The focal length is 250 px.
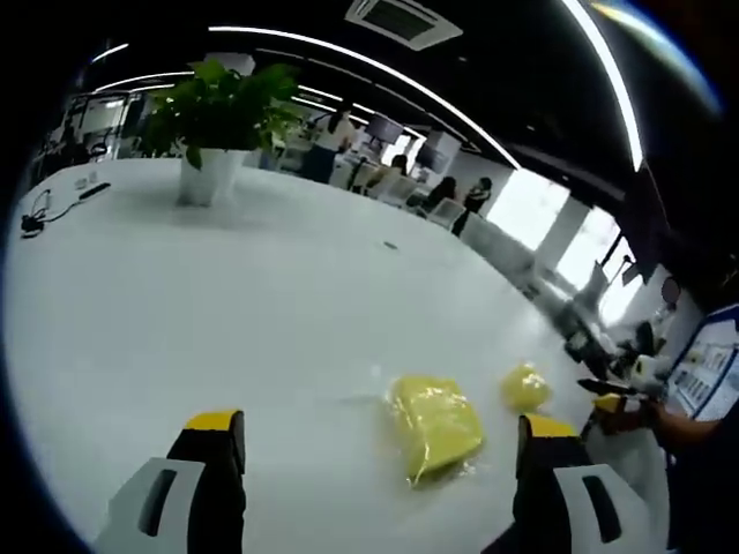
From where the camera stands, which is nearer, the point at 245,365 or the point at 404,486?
the point at 404,486

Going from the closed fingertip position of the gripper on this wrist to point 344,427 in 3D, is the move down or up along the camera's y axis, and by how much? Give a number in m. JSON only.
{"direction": "down", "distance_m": 0.063}

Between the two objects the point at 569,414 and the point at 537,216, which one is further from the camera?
the point at 537,216

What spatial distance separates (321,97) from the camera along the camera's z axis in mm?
4163

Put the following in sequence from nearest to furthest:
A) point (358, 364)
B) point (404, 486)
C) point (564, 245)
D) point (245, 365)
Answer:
point (404, 486) → point (245, 365) → point (358, 364) → point (564, 245)

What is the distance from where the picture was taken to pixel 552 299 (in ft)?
5.90

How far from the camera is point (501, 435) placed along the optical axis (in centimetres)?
25.3

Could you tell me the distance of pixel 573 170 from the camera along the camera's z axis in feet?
9.06

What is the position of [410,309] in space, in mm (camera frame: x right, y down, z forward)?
(47, 19, 404)

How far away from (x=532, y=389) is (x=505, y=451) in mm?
113

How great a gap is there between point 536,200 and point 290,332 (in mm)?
5276

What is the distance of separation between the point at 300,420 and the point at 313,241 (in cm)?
34.8

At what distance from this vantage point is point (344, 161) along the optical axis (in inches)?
115.90

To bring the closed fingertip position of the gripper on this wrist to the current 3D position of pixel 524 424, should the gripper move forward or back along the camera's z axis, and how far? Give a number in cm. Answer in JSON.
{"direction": "back", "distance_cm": 4.1}

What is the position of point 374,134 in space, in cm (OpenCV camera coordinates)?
(-9.9, -223.9, 280.3)

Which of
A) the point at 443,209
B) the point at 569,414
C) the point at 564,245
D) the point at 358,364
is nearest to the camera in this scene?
the point at 358,364

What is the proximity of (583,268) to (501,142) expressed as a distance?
2895 mm

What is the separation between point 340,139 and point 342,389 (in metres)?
2.81

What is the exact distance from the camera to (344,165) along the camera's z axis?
9.724 feet

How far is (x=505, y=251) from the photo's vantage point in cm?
118.8

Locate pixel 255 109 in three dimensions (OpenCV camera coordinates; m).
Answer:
(-0.234, -0.351, 0.305)

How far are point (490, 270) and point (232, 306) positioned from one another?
0.97 meters

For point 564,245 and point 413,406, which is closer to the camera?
point 413,406

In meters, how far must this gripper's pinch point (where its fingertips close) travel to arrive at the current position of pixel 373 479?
0.10

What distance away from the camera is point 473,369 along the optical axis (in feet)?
1.13

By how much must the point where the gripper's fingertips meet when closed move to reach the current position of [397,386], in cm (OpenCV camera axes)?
(1.7, 3.1, 9.4)

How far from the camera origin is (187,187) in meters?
0.34
